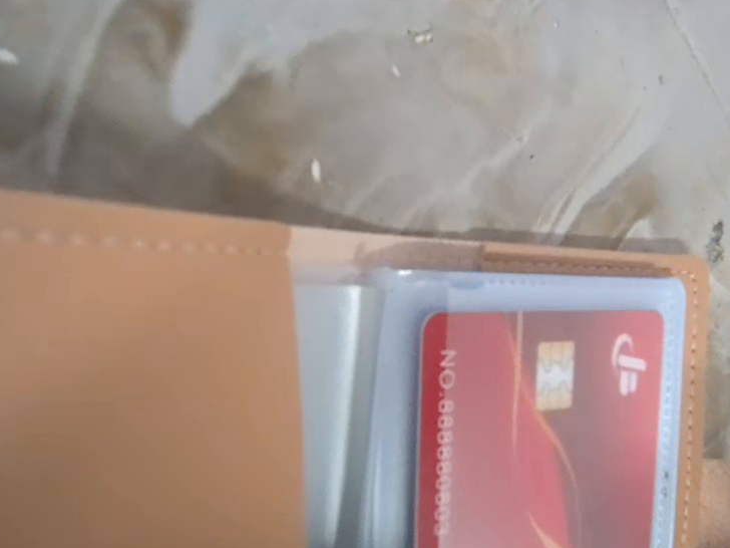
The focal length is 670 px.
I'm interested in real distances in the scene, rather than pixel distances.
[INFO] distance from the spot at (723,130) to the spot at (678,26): 24 mm
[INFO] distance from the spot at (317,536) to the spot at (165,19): 63 mm
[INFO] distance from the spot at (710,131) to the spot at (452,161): 67 mm
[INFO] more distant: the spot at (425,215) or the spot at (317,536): the spot at (425,215)
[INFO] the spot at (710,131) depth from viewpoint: 139 mm
